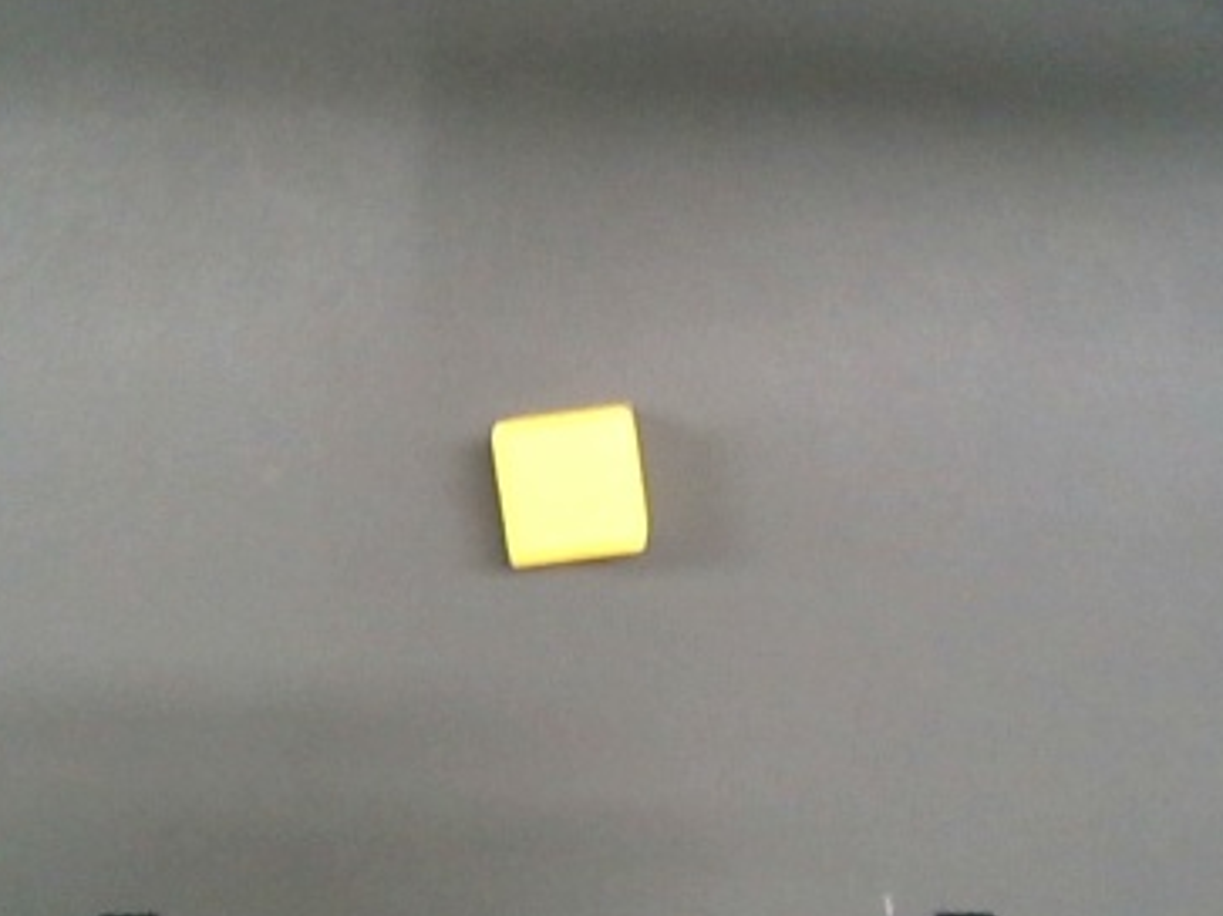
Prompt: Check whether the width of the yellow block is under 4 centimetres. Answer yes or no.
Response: No.

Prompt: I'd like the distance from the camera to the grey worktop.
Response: The depth of the grey worktop is 51.0 centimetres.

